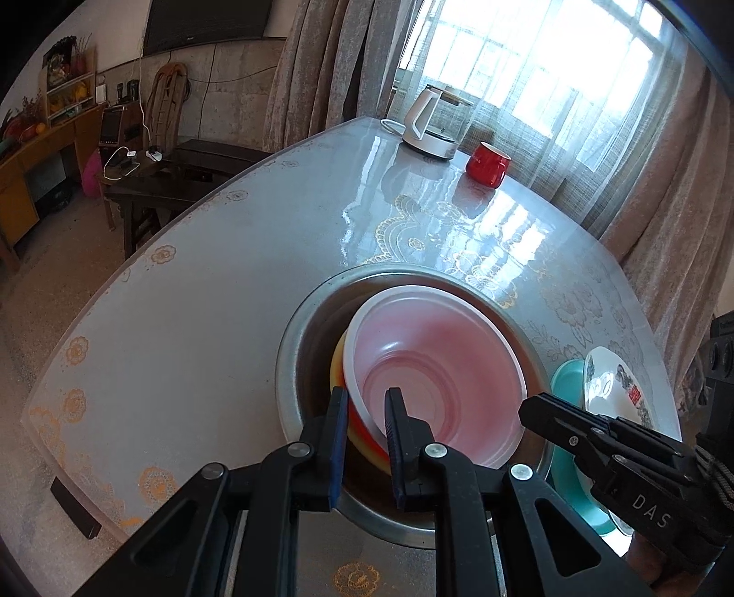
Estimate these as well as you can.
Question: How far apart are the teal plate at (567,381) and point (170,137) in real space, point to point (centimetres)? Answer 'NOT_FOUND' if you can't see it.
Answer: 188cm

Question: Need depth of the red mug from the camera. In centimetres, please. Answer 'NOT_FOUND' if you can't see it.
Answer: 49cm

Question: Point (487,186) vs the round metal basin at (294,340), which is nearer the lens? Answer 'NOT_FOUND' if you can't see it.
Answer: the round metal basin at (294,340)

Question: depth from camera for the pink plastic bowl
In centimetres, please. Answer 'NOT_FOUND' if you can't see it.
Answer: 19cm

